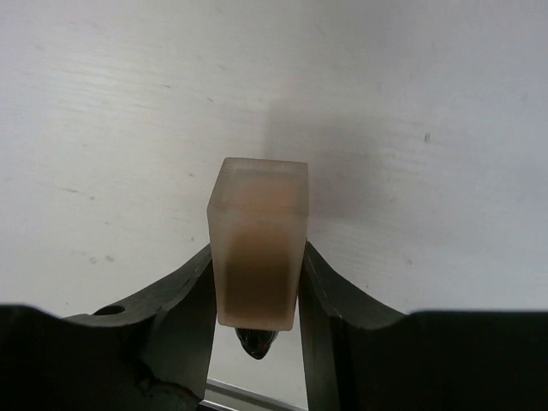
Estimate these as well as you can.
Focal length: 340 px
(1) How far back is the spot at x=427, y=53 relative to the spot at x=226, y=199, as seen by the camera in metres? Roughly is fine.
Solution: 0.03
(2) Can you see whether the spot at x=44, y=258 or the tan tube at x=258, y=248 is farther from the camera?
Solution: spot at x=44, y=258
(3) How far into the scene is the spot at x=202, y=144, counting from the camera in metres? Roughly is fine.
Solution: 0.17
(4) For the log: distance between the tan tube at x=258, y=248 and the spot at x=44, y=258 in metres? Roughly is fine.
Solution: 0.22
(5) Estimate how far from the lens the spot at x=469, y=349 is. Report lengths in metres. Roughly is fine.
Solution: 0.03
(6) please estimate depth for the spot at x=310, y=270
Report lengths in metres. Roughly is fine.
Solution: 0.11
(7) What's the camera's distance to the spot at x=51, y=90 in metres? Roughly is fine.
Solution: 0.18
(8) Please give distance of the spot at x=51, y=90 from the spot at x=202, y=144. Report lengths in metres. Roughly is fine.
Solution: 0.09
